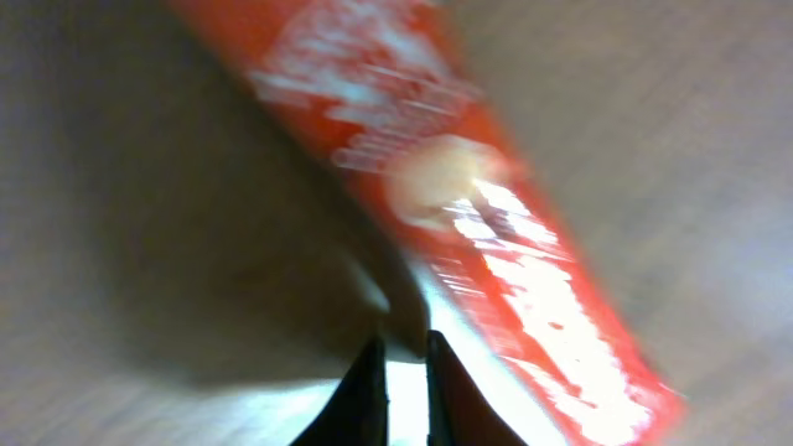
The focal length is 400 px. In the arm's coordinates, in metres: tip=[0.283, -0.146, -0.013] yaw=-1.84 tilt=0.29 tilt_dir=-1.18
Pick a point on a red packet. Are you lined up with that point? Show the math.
Red packet: at (348, 62)
Spot straight below the gripper: (390, 363)
Gap right in the picture ~ -0.011 m
Gap up in the picture ~ 0.065 m
Picture right, in the arm's axes = (cos(yaw), sin(yaw)) = (cos(-1.84), sin(-1.84)) = (-0.266, -0.964)
Picture up, in the arm's axes = (-sin(yaw), cos(yaw)) = (0.964, -0.266)
Move = gap right * picture right + gap up * picture up = -0.011 * (-0.266, -0.964) + 0.065 * (0.964, -0.266) = (0.066, -0.007) m
New position = tip + move = (0.283, -0.146) + (0.066, -0.007) = (0.349, -0.153) m
Distance to move = sqrt(0.066**2 + (-0.007)**2) = 0.066 m
Lined up (within 0.02 m)? 0.066 >= 0.02, so no
